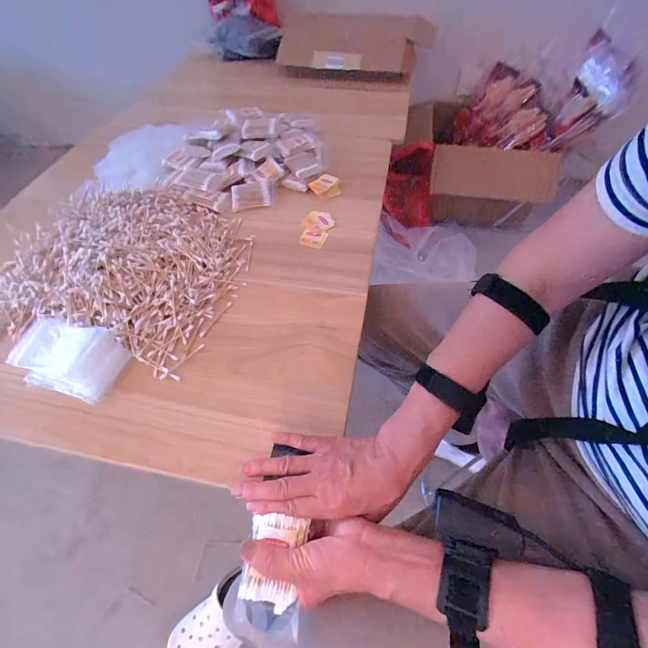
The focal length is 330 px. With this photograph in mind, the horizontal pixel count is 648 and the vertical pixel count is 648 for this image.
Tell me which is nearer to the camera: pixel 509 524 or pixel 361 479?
pixel 509 524

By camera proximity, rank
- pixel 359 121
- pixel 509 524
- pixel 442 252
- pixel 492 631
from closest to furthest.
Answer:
pixel 492 631
pixel 509 524
pixel 359 121
pixel 442 252

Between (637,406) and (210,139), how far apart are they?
823 millimetres

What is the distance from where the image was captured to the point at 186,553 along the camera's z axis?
75.2 cm

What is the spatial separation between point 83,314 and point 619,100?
142.1 centimetres

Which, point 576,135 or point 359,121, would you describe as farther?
point 576,135

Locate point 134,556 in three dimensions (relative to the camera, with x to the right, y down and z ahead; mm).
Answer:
(-428, 525, 756)

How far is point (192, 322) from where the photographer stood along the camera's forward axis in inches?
19.44

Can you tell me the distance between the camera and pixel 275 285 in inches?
21.17

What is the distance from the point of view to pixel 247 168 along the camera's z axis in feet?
2.25

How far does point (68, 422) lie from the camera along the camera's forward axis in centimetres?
41.2

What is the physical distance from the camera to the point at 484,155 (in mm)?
1140

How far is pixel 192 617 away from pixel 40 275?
2.247ft

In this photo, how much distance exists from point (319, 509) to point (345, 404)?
0.12 m

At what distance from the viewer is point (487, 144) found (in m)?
1.14

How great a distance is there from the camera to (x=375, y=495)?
1.070 ft

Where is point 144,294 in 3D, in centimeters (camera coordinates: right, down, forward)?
(-27.0, -4.5, 50.4)

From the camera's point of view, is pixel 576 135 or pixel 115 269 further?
pixel 576 135

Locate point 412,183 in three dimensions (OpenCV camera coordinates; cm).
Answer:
(30.8, -48.9, 116.5)

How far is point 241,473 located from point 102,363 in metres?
0.24

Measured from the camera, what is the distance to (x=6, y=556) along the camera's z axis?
77.8 centimetres

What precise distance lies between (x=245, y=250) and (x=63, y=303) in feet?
0.91

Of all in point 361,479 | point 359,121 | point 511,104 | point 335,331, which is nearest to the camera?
point 361,479
